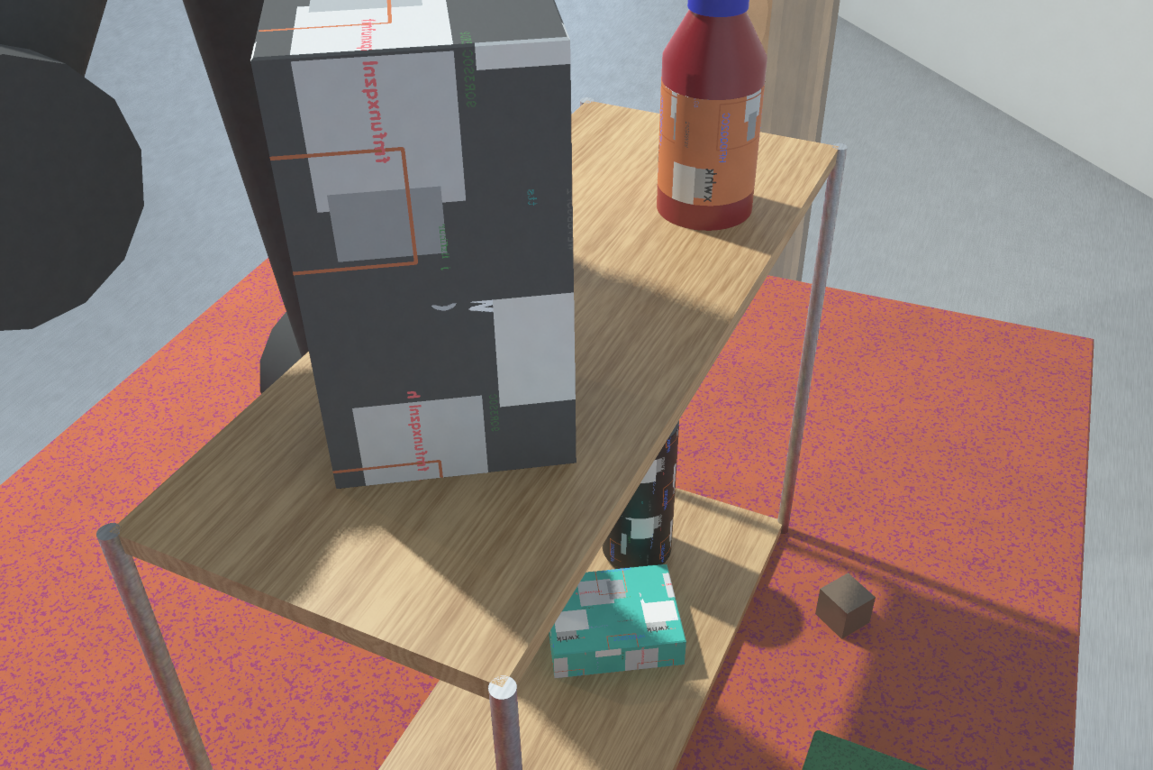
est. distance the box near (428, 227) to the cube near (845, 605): 514 mm
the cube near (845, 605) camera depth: 769 mm
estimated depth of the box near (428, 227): 365 mm
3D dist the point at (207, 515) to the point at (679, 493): 519 mm
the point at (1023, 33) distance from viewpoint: 3346 mm
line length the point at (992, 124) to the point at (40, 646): 3298 mm
